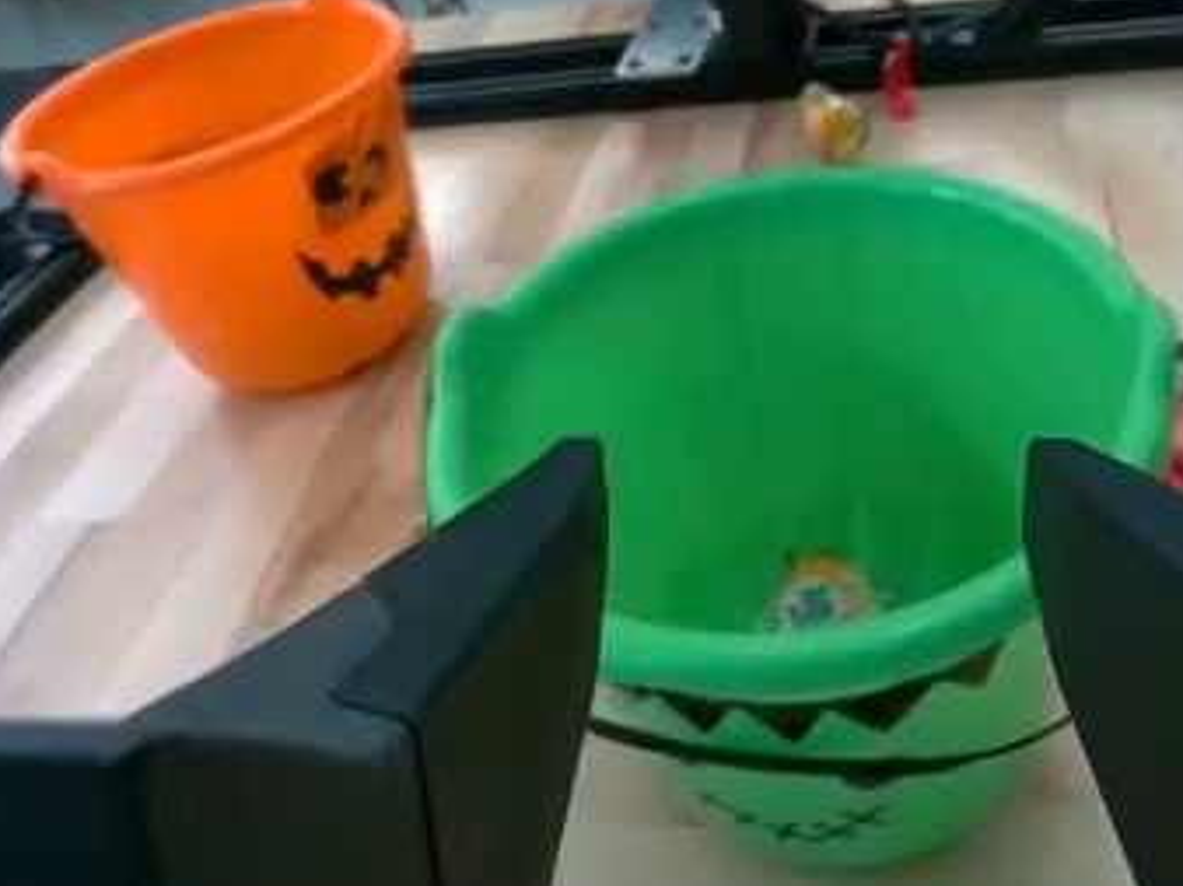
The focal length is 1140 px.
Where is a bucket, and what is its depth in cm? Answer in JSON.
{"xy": [813, 341], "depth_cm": 34.3}
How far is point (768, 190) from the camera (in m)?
0.328
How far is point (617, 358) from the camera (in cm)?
32.2
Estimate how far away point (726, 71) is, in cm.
65.6
